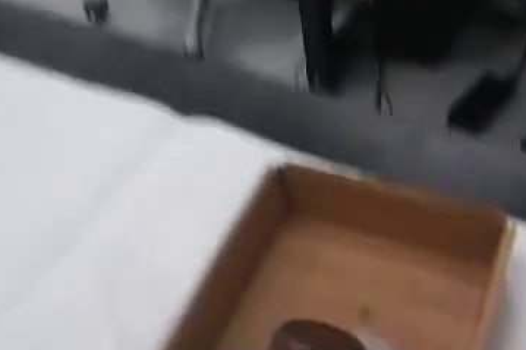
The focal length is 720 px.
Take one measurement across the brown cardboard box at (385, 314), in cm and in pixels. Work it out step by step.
Real span ~ 15.7 cm
Edges: (205, 279), (487, 334)
Apparent span = sqrt((487 - 205)**2 + (334 - 279)**2) = 287 px
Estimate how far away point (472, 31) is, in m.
1.879
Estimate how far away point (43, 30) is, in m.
0.651
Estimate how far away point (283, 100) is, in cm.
56.7
